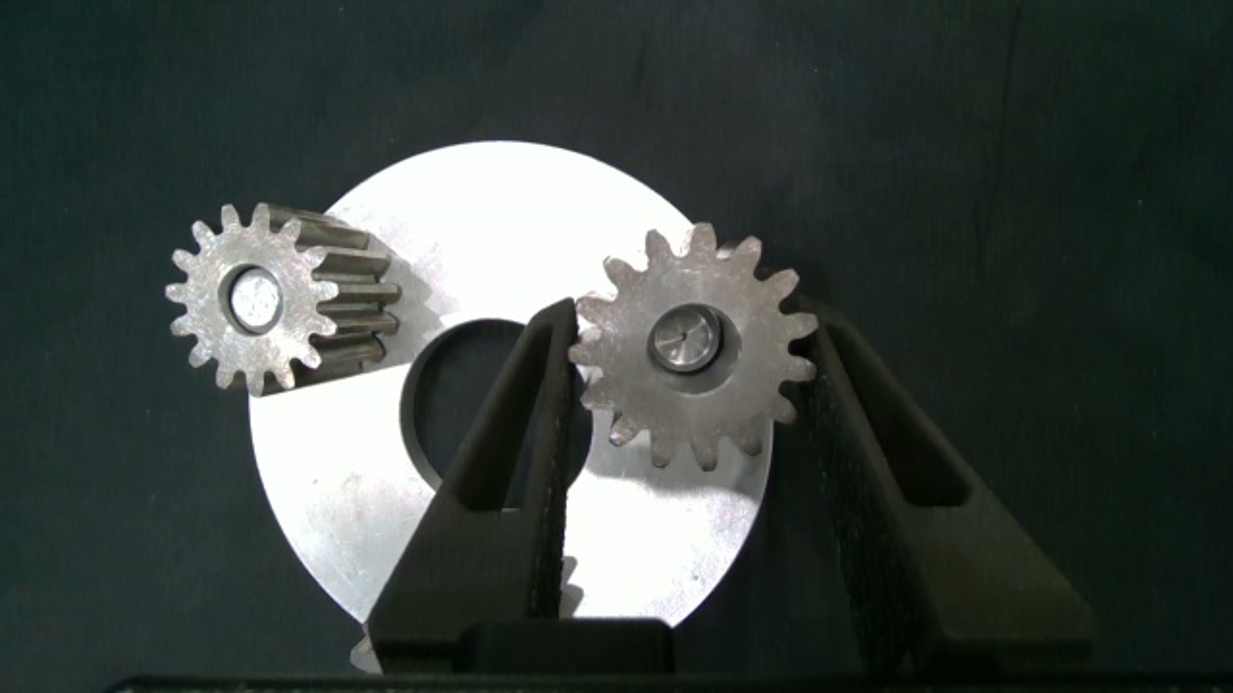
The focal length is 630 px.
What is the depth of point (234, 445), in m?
0.18
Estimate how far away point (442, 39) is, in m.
0.16
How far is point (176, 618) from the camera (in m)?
0.18
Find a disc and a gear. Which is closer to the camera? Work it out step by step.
Disc: at (503, 218), depth ≈ 15.0 cm
Gear: at (686, 339), depth ≈ 10.9 cm
Depths: 10.9 < 15.0
Closer to the camera: gear
